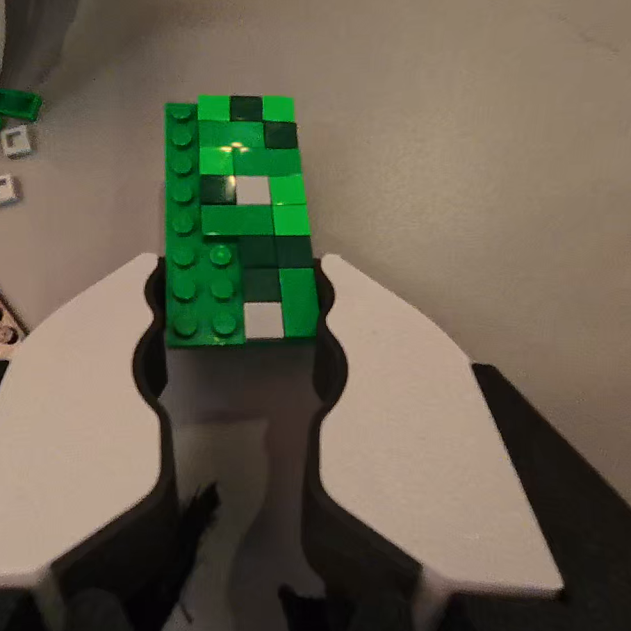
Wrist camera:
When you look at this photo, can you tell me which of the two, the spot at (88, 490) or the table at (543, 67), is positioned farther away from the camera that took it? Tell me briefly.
Probably the table at (543, 67).

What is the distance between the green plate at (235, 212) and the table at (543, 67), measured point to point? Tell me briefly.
Straight line: 4.2 inches.

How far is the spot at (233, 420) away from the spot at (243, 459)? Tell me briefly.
Around 0.4 inches, point to point.

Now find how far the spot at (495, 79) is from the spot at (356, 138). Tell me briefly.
Close to 1.7 inches.

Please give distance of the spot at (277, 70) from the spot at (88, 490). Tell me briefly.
Close to 5.5 inches.

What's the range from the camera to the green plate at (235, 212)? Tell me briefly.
The camera is 4.9 inches from the green plate at (235, 212).

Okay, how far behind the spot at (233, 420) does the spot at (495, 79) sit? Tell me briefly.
My estimate is 0.9 inches.

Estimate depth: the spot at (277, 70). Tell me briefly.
It's 6.6 inches away.

